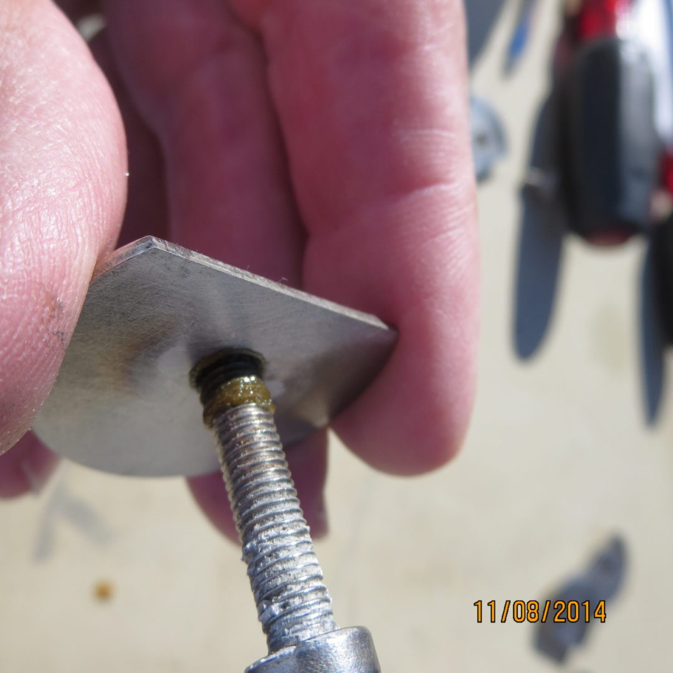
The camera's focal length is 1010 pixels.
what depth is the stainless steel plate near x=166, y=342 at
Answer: Approximately 10.4 centimeters.
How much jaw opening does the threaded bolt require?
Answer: Somewhere near 0.7 centimeters.
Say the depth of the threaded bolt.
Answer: Maybe 10.4 centimeters.
